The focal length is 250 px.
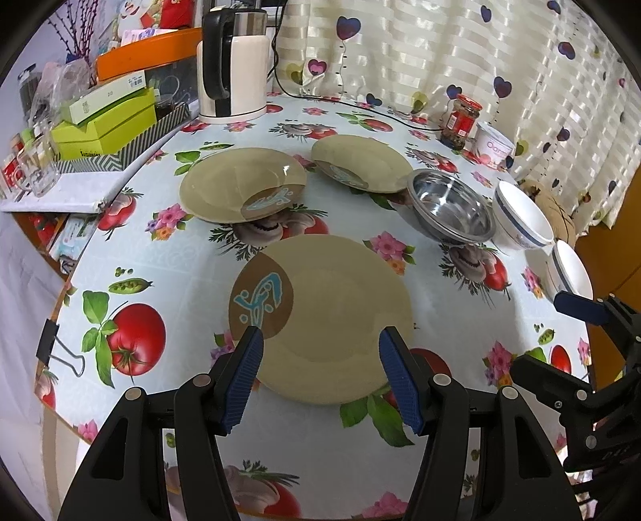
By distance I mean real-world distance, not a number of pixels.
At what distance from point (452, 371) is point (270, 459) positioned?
6.52 inches

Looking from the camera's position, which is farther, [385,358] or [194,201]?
[194,201]

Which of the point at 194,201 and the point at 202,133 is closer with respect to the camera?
the point at 194,201

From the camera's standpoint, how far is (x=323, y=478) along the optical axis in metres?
0.127

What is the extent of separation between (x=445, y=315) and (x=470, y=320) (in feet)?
0.106

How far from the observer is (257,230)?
0.243m

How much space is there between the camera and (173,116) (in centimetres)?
35.7

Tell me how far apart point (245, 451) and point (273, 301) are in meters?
0.120

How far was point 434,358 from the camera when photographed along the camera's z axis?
18.9 centimetres

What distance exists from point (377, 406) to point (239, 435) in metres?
0.104

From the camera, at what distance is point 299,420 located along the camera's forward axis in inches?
5.98

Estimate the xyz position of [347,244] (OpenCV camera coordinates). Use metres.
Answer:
(0.026, -0.023, 0.229)

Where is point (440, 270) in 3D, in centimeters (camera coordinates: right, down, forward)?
(13.3, 0.1, 24.6)

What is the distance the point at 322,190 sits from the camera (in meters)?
0.292

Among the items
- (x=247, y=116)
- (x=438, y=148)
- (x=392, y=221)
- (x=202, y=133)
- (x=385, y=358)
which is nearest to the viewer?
(x=385, y=358)

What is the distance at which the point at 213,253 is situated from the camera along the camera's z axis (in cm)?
22.1

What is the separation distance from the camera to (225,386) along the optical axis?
7.3cm

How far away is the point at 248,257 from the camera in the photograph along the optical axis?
8.84 inches

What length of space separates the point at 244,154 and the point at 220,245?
5.71 inches

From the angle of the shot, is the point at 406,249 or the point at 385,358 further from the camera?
the point at 406,249

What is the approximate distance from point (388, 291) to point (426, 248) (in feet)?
0.295

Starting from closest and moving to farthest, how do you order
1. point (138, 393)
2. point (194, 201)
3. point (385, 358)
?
point (138, 393) < point (385, 358) < point (194, 201)

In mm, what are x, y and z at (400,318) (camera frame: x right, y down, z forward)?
(68, 41, 196)
